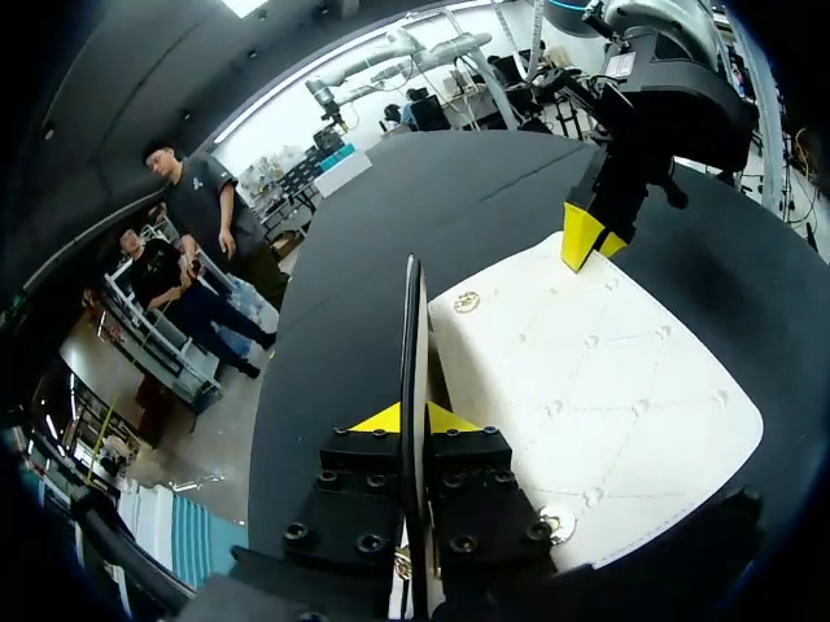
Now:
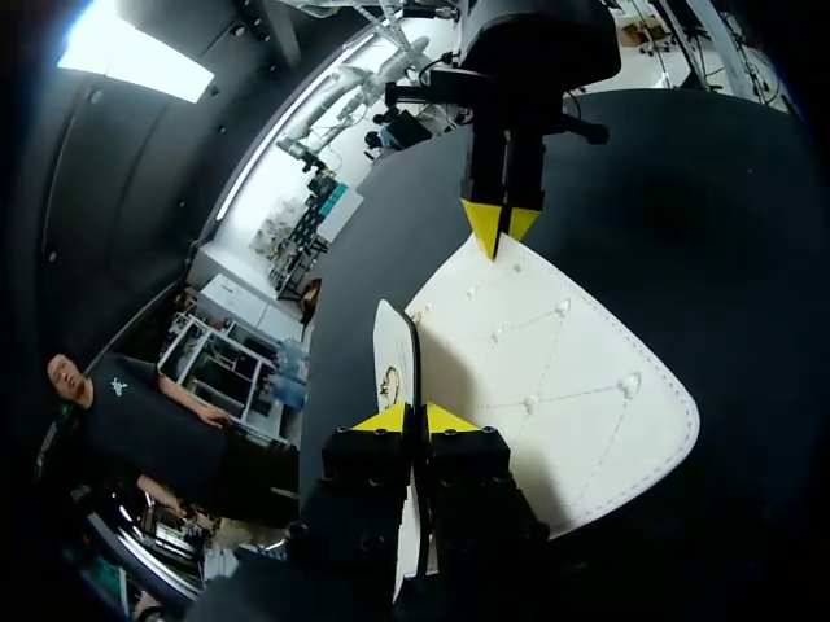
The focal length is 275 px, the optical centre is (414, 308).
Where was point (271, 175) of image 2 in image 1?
[280, 114]
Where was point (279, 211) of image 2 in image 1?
[277, 153]
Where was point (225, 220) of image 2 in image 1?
[221, 146]
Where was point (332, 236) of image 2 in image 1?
[328, 192]
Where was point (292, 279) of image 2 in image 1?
[267, 223]
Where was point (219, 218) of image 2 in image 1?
[217, 142]
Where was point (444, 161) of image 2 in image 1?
[482, 156]
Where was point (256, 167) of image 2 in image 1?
[270, 102]
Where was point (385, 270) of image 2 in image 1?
[401, 242]
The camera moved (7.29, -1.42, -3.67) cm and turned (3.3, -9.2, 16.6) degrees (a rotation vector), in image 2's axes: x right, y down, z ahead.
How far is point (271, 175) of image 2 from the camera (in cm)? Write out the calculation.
Match in image 1: (280, 114)
Lens distortion: too large to triangulate
Depth ≈ 471.1 cm
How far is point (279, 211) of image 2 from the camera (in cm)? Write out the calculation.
Match in image 1: (277, 153)
Lens distortion: too large to triangulate
Depth ≈ 507.7 cm
